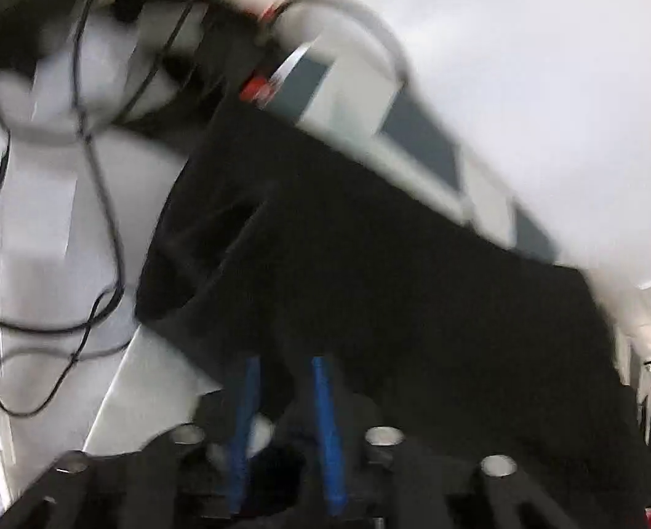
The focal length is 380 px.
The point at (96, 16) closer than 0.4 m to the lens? yes
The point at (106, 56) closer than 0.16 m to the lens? no
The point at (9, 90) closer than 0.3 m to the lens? yes
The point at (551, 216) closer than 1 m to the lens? yes
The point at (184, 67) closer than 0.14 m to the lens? no
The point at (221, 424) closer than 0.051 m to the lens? no
